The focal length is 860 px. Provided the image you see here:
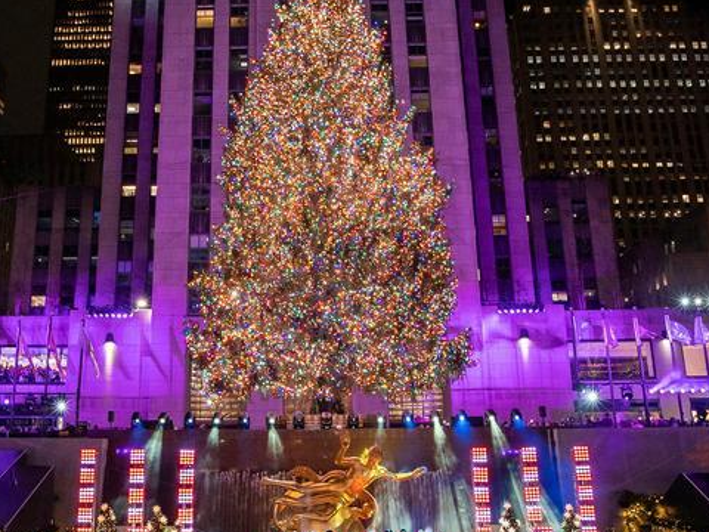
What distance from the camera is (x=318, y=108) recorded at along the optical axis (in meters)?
33.6

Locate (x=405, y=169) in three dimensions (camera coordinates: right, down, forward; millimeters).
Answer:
(1871, -3812, 33354)

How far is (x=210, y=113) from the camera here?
55670 millimetres

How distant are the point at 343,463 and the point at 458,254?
23.7m

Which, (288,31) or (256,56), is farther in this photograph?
(256,56)

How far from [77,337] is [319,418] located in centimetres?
2133

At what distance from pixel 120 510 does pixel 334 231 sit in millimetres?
12422

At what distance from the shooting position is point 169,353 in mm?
49831

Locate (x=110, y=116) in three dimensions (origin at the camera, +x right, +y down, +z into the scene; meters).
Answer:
(-20.05, -12.24, 67.55)

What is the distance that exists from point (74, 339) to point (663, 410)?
3517 centimetres

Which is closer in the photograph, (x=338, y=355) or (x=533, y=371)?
(x=338, y=355)

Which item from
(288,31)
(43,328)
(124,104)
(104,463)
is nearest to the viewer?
(104,463)

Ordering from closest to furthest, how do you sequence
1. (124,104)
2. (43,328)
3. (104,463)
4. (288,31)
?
(104,463) < (288,31) < (43,328) < (124,104)

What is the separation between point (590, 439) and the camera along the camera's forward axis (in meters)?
29.5

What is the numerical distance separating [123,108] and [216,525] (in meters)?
46.3

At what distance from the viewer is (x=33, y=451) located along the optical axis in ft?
91.4

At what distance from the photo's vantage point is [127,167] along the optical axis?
2646 inches

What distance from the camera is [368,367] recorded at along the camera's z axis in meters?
33.4

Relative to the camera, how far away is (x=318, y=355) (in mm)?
32700

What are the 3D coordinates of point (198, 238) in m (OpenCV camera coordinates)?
(-10.25, -1.83, 54.89)

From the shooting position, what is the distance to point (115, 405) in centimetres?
4880

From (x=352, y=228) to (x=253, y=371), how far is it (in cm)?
737
